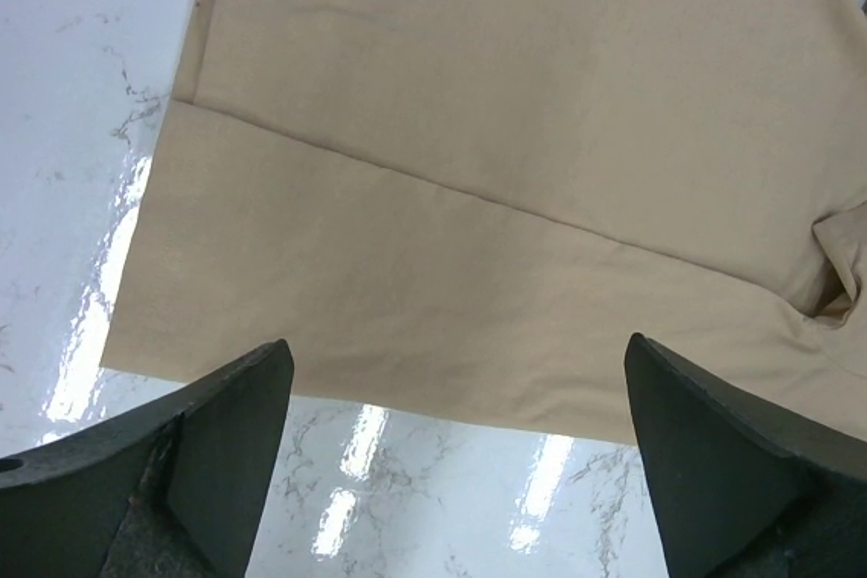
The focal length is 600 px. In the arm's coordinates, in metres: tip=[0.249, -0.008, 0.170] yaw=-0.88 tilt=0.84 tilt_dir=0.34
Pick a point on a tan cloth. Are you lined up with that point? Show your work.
Tan cloth: pixel (435, 136)
Spot straight below the gripper: (343, 287)
Error right in the picture ≈ 0.047 m
Error up in the picture ≈ 0.076 m
Picture right, in the arm's axes = (cos(yaw), sin(yaw)) = (cos(-0.88), sin(-0.88)) = (0.637, -0.771)
Picture up, in the arm's axes = (-sin(yaw), cos(yaw)) = (0.771, 0.637)
Move = error right · picture right + error up · picture up = 0.047 · (0.637, -0.771) + 0.076 · (0.771, 0.637) = (0.089, 0.012) m
Goal = tip + move = (0.249, -0.008) + (0.089, 0.012) = (0.338, 0.004) m
Distance to move = √(0.089² + 0.012²) = 0.090 m
Lined up (within 0.02 m)? 0.090 ≥ 0.02, so no
